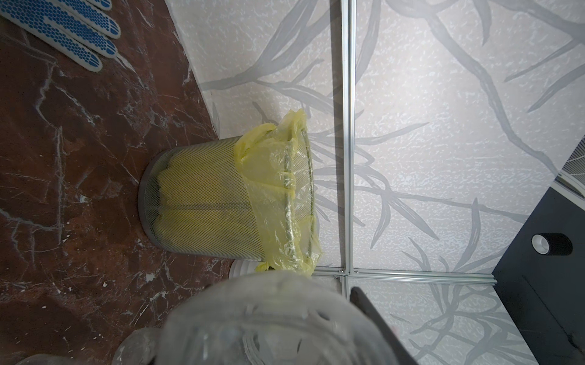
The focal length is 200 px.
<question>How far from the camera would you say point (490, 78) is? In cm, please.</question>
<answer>46.9 centimetres from the camera.</answer>
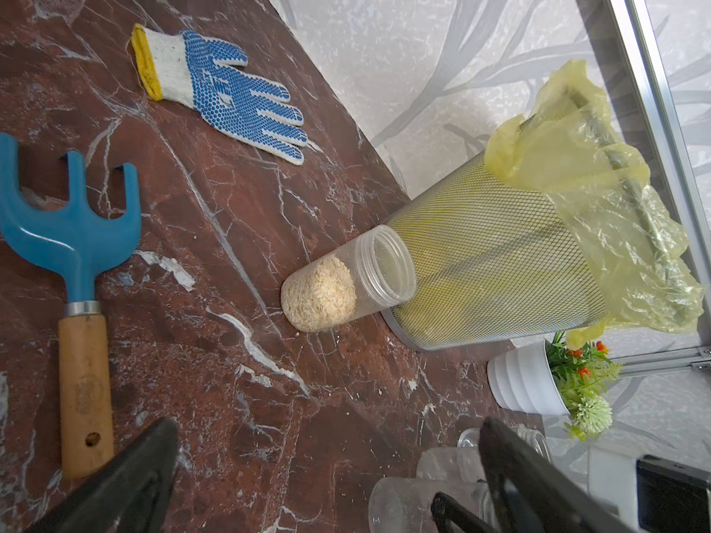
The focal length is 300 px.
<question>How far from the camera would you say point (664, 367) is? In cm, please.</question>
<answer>79.1 centimetres from the camera.</answer>
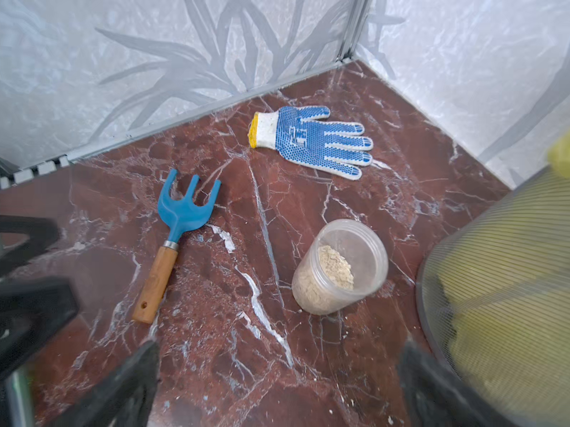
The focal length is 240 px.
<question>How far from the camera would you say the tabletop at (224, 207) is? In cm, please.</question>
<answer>34.7 centimetres from the camera.</answer>
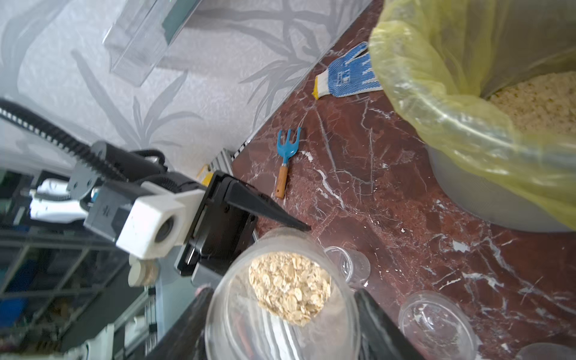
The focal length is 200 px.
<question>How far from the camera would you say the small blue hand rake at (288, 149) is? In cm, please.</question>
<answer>55.8 centimetres from the camera.</answer>
